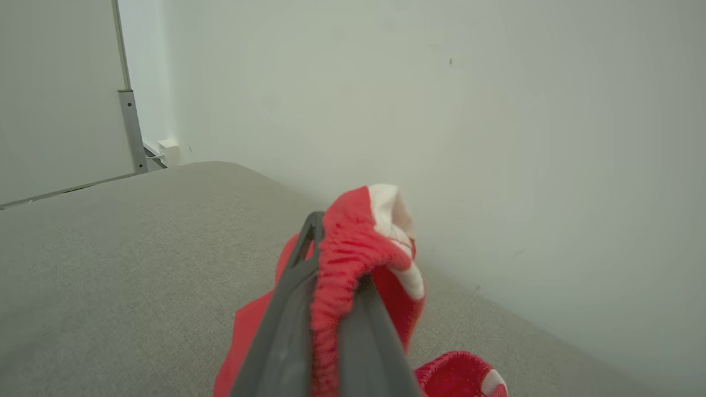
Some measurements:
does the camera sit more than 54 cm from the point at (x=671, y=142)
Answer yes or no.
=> No
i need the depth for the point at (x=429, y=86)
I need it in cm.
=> Roughly 49.9 cm
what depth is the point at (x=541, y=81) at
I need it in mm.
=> Roughly 407 mm
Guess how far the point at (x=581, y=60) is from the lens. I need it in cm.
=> Roughly 37.9 cm
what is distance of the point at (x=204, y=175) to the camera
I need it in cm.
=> Roughly 60.7 cm
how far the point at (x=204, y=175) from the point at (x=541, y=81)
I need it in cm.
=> Roughly 58.9 cm
